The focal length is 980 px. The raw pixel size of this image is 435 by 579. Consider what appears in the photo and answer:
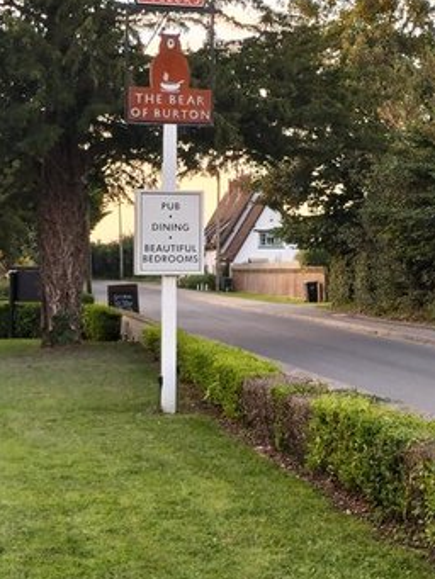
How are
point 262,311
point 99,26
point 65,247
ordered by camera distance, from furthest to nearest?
point 262,311 → point 65,247 → point 99,26

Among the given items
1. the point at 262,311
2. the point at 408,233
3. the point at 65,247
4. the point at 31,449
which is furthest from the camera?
the point at 262,311

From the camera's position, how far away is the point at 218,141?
18756 millimetres

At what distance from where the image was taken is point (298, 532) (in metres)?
6.32

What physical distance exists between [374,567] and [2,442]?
196 inches

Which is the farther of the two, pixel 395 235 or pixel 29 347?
pixel 395 235

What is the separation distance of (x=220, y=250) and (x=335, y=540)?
58972mm

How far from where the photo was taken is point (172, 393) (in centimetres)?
1141

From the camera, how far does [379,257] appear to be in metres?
31.3

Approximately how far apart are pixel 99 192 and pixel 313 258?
16890 millimetres

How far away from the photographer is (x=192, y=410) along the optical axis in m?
11.7

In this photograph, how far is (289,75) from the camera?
67.5 feet

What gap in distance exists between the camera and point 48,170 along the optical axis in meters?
21.4

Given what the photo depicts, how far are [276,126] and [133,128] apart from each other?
10.2 feet

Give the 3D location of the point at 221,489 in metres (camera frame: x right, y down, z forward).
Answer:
(0.03, 1.50, 7.49)

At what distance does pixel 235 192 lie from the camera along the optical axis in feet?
244

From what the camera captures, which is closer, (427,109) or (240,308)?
(427,109)

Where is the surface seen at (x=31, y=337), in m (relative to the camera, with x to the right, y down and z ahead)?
(-5.32, 1.35, 28.33)

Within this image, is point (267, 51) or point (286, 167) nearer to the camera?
point (267, 51)

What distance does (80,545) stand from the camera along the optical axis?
598cm

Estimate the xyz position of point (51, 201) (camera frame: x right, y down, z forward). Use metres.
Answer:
(-3.63, -1.94, 21.49)

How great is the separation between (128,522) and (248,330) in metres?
19.9

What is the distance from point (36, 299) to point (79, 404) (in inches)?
698
